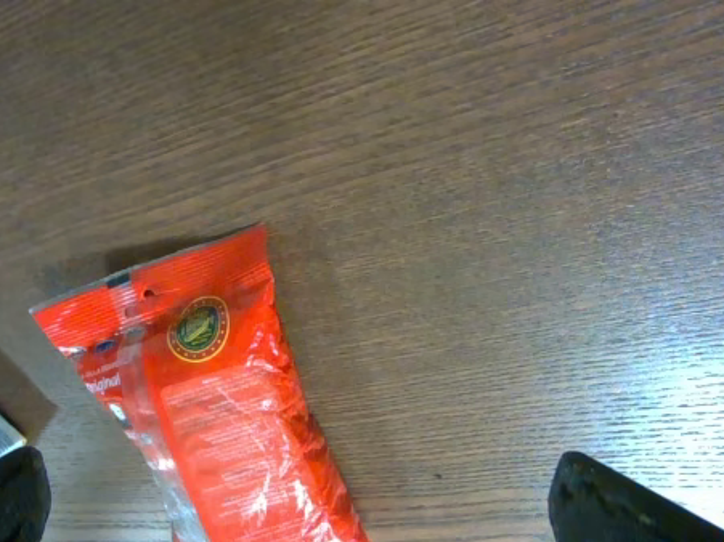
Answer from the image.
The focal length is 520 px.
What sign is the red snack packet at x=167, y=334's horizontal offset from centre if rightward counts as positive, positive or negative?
negative
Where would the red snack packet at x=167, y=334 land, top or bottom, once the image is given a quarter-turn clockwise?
top
